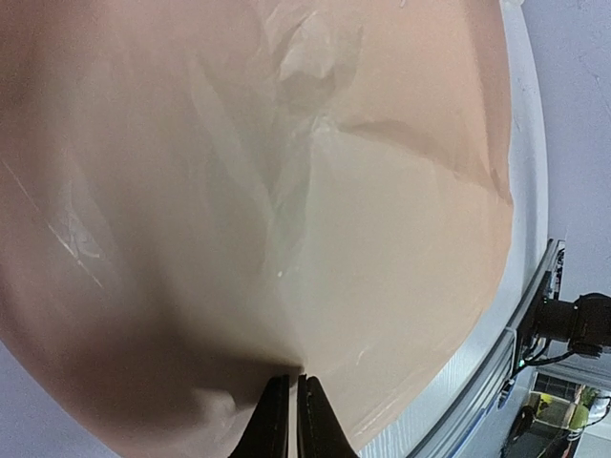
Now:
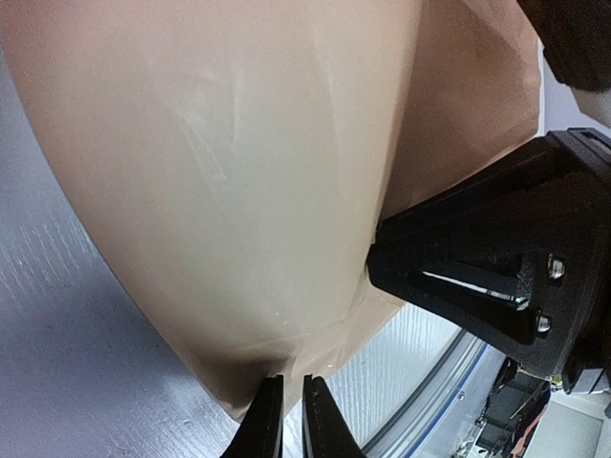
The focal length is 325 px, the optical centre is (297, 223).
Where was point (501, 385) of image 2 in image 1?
[516, 437]
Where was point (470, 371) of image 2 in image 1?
[462, 442]
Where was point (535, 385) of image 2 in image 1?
[554, 431]
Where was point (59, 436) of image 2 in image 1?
out of view
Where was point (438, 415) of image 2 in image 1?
out of view
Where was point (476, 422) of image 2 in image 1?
out of view
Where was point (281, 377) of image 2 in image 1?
on the gripper
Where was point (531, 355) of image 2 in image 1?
on the gripper
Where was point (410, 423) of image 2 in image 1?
out of view
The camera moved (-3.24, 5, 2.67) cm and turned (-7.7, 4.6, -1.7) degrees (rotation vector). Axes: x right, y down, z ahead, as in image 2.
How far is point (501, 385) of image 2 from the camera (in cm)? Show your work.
Match in image 1: (516, 437)
Lens distortion: too large to triangulate
Depth by eye ≈ 58.8 cm
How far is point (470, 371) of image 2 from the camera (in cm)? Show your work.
Match in image 1: (462, 442)
Lens distortion: too large to triangulate
Depth by eye ≈ 29.0 cm
